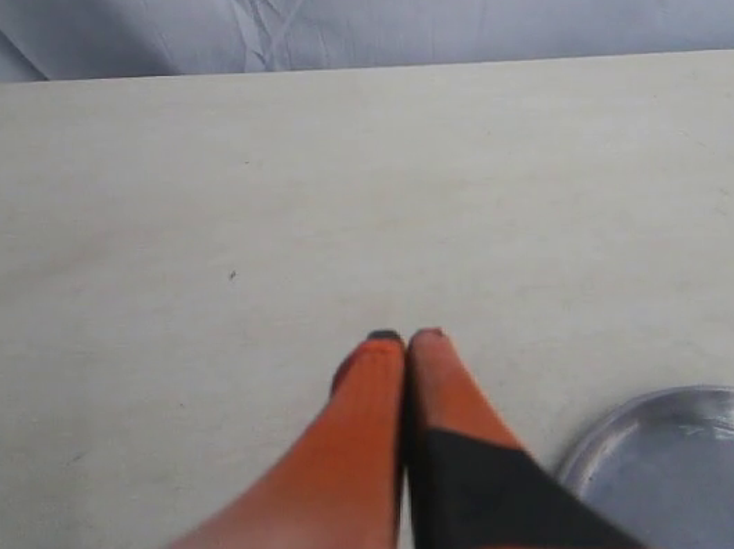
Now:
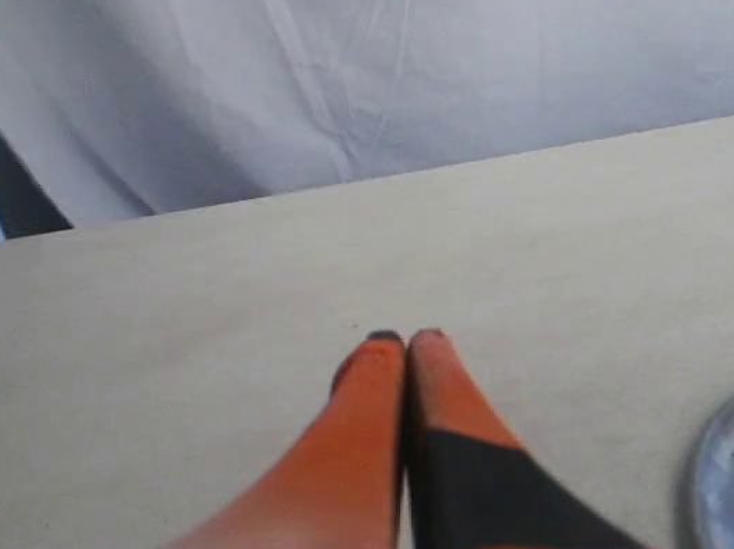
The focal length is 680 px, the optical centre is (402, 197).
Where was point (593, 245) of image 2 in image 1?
[505, 201]
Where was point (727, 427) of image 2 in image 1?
[596, 442]
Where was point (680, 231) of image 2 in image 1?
[595, 196]
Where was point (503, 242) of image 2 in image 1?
[413, 183]
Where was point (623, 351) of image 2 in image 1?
[512, 339]
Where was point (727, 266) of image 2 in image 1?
[632, 246]
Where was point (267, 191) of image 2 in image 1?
[162, 50]
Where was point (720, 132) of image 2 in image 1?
[660, 71]
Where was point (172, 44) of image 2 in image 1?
out of view
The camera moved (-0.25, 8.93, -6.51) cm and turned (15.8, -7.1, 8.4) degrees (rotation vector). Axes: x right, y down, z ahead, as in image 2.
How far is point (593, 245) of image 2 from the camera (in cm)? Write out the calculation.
Match in image 1: (505, 201)
Lens distortion: small
With the camera's turn undone = (505, 201) rotated by (-15.8, 7.1, -8.4) degrees = (613, 373)
Parallax in y = 373 − 245 = 128 px
Pixels from centre = 373 − 197 = 176 px
Depth = (focal length × move down − pixels from centre × move ahead) / parallax = (680 × 8.93 − 176 × (-6.51)) / 128 = (6072.4 − (-1145.76)) / 128 = 7218.16 / 128 = 56.4 cm
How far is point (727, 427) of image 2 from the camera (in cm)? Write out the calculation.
Match in image 1: (596, 442)
Lens distortion: small
With the camera's turn undone = (596, 442) rotated by (-15.8, 7.1, -8.4) degrees = (787, 657)
Parallax in y = 657 − 427 = 230 px
Pixels from centre = 657 − 197 = 460 px
Depth = (focal length × move down − pixels from centre × move ahead) / parallax = (680 × 8.93 − 460 × (-6.51)) / 230 = (6072.4 − (-2994.6)) / 230 = 9067 / 230 = 39.4 cm
